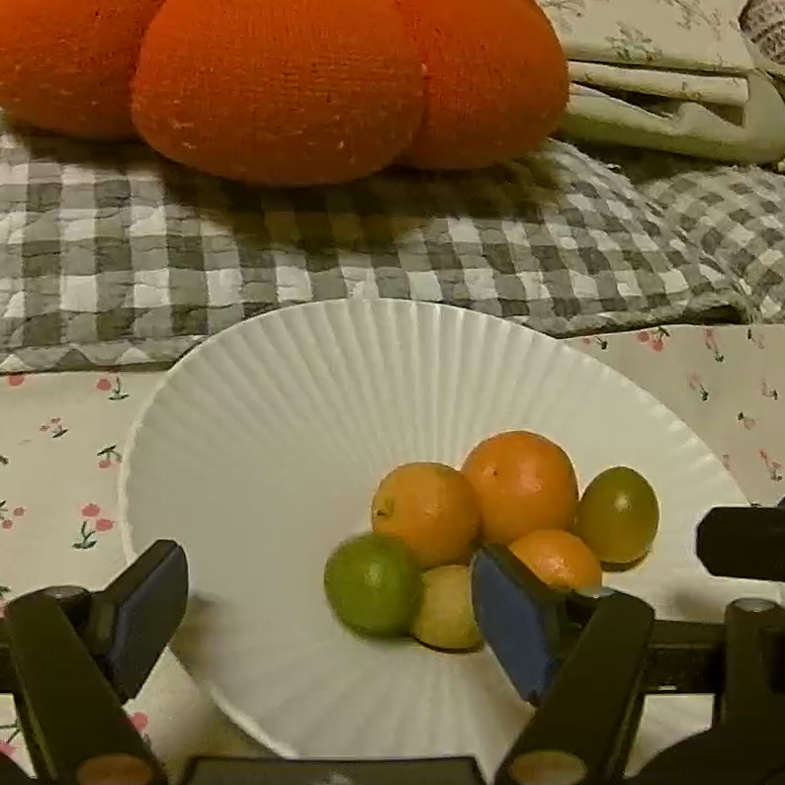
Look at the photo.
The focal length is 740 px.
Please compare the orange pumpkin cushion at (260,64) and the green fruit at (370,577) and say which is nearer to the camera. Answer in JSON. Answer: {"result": "green fruit"}
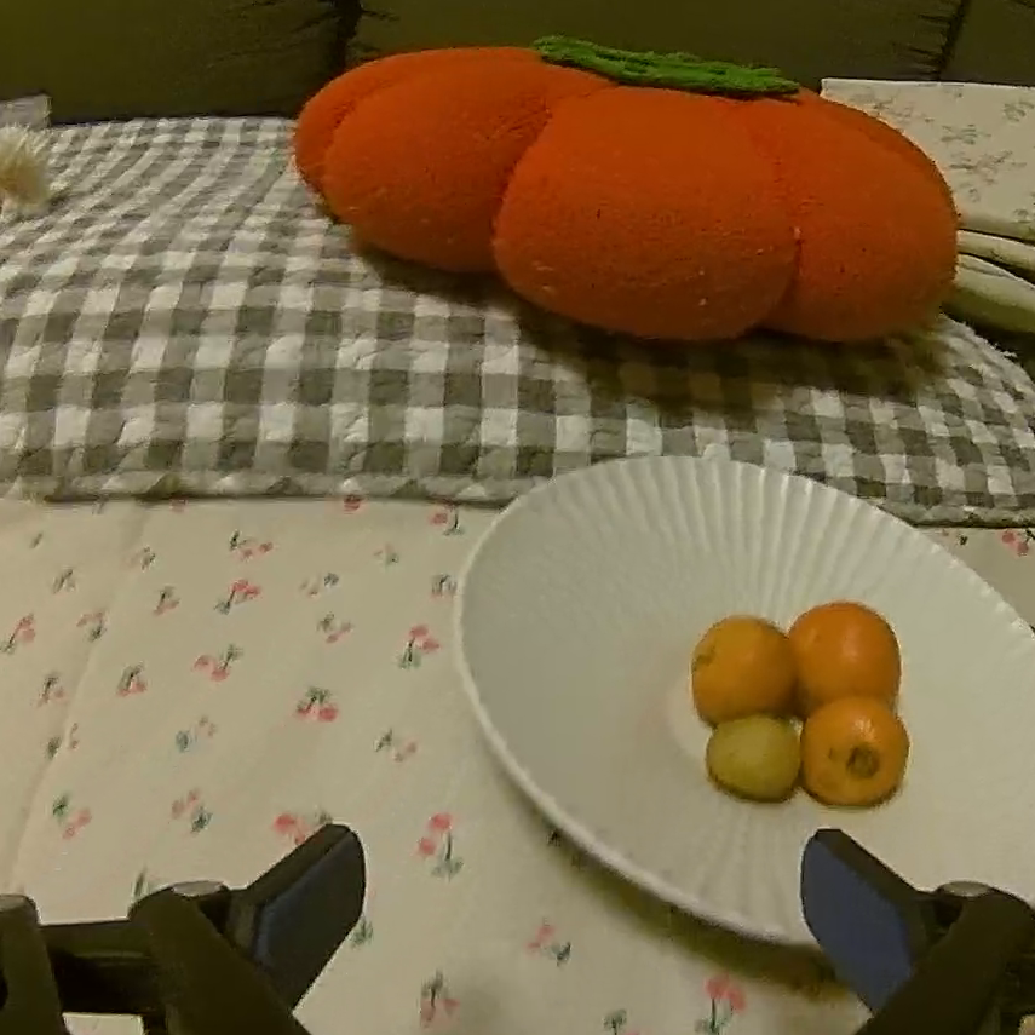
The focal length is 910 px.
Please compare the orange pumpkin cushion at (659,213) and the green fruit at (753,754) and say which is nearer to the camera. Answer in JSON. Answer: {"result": "green fruit"}
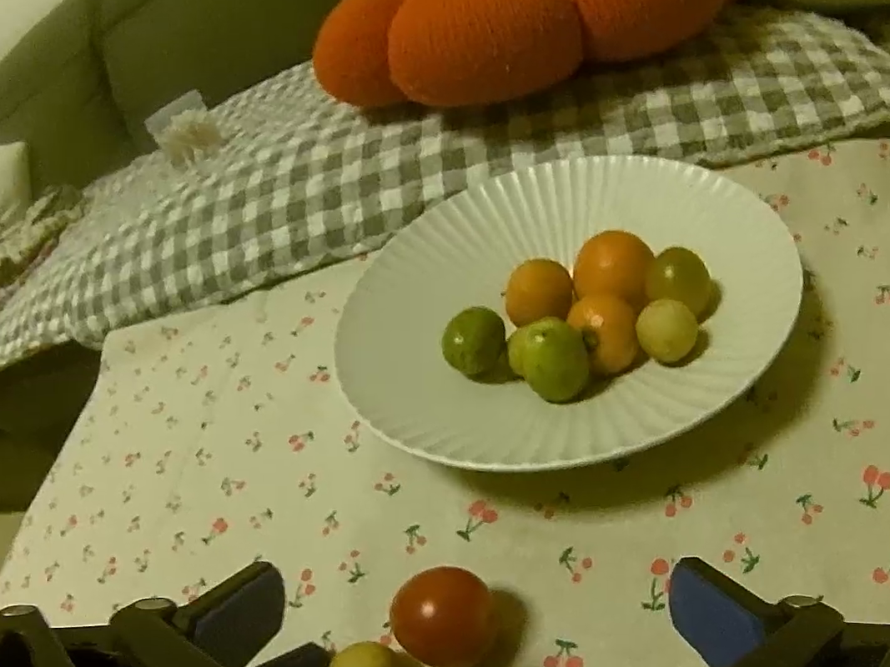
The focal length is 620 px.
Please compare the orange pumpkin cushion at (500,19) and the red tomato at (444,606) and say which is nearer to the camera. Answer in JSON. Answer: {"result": "red tomato"}
